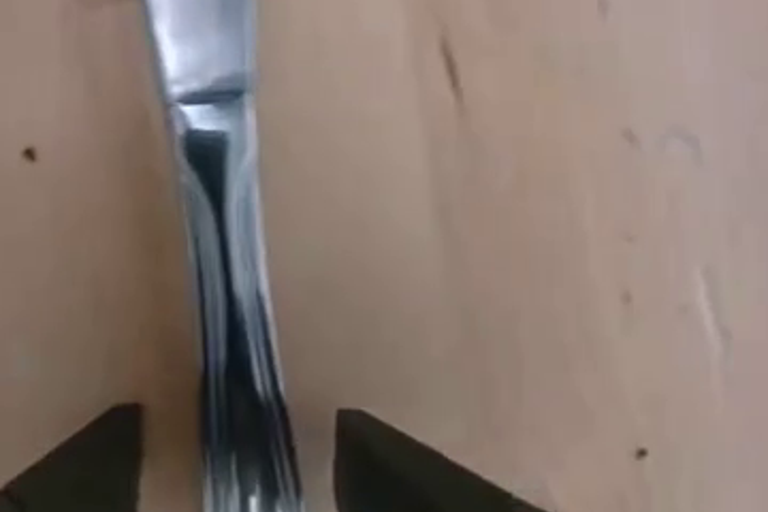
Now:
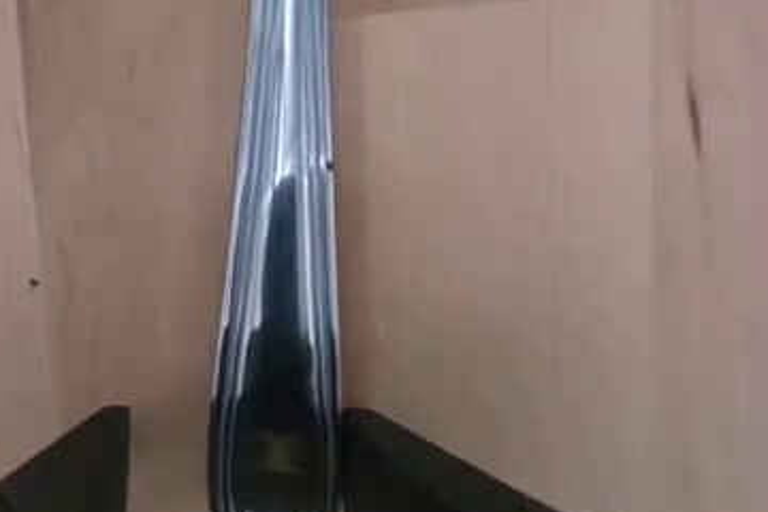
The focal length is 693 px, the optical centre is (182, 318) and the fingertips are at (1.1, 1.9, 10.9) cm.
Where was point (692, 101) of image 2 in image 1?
[448, 56]
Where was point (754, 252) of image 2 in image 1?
[519, 193]
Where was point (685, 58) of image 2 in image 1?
[438, 20]
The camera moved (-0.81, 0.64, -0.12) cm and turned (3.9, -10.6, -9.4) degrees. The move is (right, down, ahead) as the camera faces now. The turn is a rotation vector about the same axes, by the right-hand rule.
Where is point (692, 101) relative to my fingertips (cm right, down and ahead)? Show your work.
Match in image 1: (448, 56)
Lens distortion: too large to triangulate
Depth ~ 9.2 cm
Right of the camera = (x - centre x) * depth / focal length = (692 - 182) * 9.2 / 693 = 6.8 cm
Down from the camera = (y - centre y) * depth / focal length = (101 - 318) * 9.2 / 693 = -2.9 cm
Offset = (right, down, depth) - fingertips = (6.8, -2.9, 9.2) - (1.1, 1.9, 10.9) = (5.7, -4.8, -1.7) cm
Between the fingers? no
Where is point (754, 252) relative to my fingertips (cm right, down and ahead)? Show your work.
Match in image 1: (519, 193)
Lens distortion: small
Corrected for the turn = (519, 193) rotated by (-3.9, 10.6, 9.4) degrees = (706, 303)
Disparity in y = 303 - 252 = 51 px
Pixels from centre = 303 - 318 = -15 px
Depth = (focal length * move down - pixels from centre * move ahead) / disparity = (693 * 0.64 - (-15) * (-0.12)) / 51 = (443.52 - 1.8) / 51 = 441.72 / 51 = 8.7 cm
Right of the camera = (x - centre x) * depth / focal length = (754 - 182) * 8.7 / 693 = 7.2 cm
Down from the camera = (y - centre y) * depth / focal length = (252 - 318) * 8.7 / 693 = -0.8 cm
Offset = (right, down, depth) - fingertips = (7.2, -0.8, 8.7) - (1.1, 1.9, 10.9) = (6.1, -2.7, -2.2) cm
Between the fingers? no
